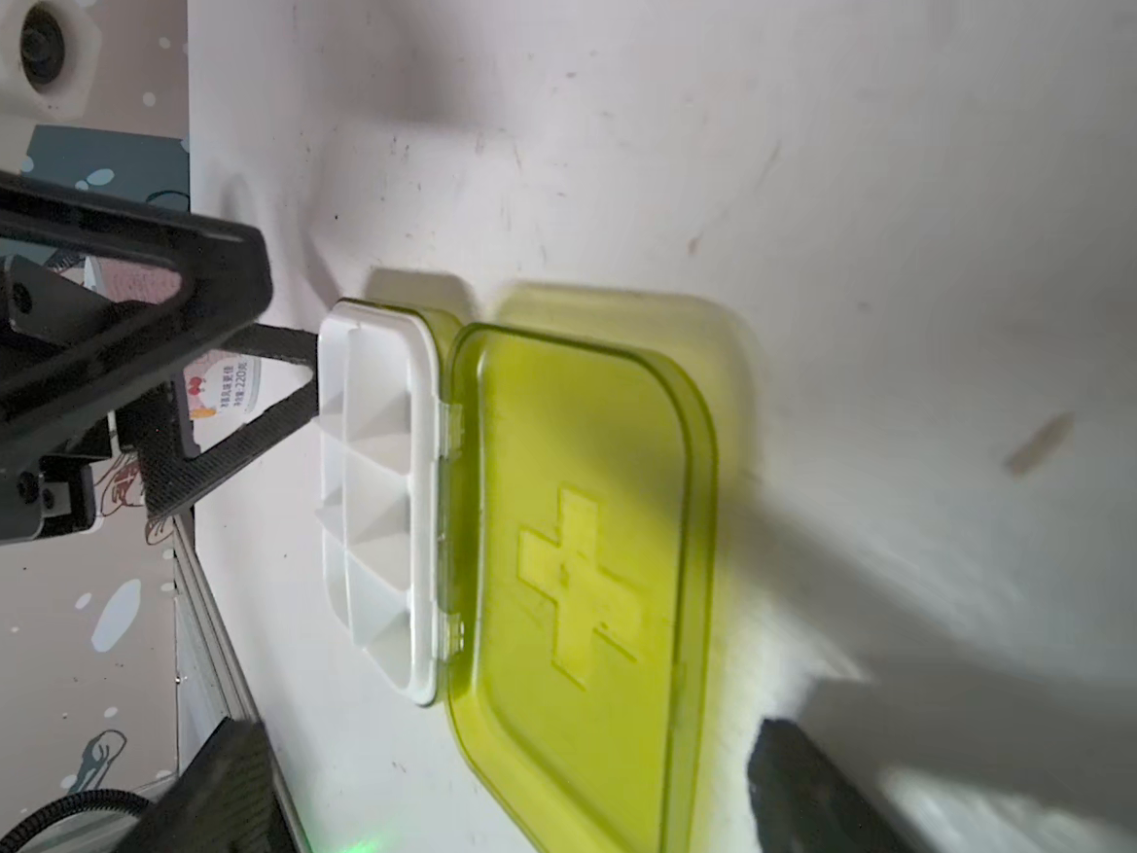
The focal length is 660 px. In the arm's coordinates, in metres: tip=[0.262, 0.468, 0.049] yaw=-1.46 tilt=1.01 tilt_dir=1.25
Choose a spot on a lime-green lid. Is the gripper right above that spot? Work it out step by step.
Lime-green lid: pixel (581, 592)
Going straight down, the gripper lands at: (666, 685)
Error right in the picture ≈ -0.021 m
Error up in the picture ≈ 0.008 m
Picture right, in the arm's axes = (cos(yaw), sin(yaw)) = (cos(-1.46), sin(-1.46)) = (0.111, -0.994)
Picture up, in the arm's axes = (-sin(yaw), cos(yaw)) = (0.994, 0.111)
Move = error right · picture right + error up · picture up = -0.021 · (0.111, -0.994) + 0.008 · (0.994, 0.111) = (0.006, 0.022) m
Goal = tip + move = (0.262, 0.468) + (0.006, 0.022) = (0.268, 0.490) m
Length of the move = √(0.006² + 0.022²) = 0.023 m
Lined up (within 0.02 m)? 0.023 ≥ 0.02, so no
